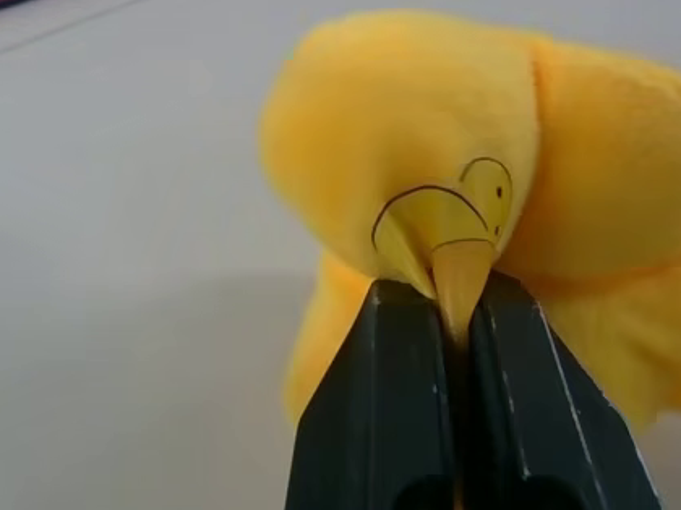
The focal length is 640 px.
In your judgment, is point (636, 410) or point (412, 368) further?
point (636, 410)

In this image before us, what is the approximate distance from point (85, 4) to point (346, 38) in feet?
0.69

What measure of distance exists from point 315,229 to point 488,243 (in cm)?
2.6

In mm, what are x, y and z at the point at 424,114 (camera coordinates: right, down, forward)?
(11, -19, 84)

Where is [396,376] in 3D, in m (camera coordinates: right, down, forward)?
(0.006, 0.013, 0.067)

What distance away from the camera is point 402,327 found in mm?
74

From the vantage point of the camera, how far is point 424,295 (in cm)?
8.2

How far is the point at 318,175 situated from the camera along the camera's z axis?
9.1cm

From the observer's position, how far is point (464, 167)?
0.08 m

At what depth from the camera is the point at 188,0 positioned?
0.841 ft

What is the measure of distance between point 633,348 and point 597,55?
47 mm

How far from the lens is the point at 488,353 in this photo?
7.0 centimetres

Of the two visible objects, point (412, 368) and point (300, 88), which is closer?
point (412, 368)

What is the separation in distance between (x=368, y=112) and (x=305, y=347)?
0.04 m

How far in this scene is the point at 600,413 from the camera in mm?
64

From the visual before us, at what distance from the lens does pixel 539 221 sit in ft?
0.31

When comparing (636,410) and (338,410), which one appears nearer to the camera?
(338,410)

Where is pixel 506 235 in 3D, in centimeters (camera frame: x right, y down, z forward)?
(2.3, -0.3, 8.8)

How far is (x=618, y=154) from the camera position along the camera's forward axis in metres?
0.09

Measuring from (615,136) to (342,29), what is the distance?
0.140ft

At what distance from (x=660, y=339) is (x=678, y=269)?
0.01 meters
